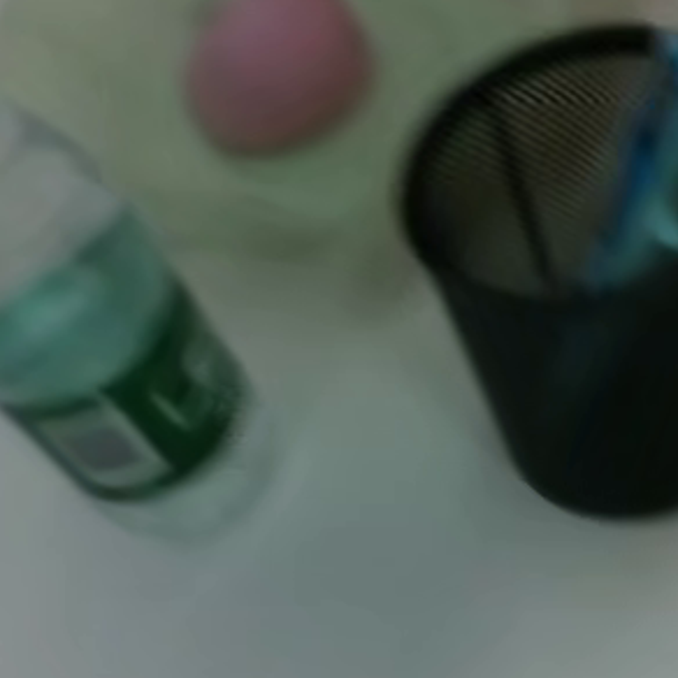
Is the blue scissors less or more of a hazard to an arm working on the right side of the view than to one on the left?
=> more
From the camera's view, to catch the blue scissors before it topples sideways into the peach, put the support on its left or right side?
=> left
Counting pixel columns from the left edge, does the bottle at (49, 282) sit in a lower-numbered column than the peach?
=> yes
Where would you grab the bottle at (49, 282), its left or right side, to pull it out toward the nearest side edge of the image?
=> left
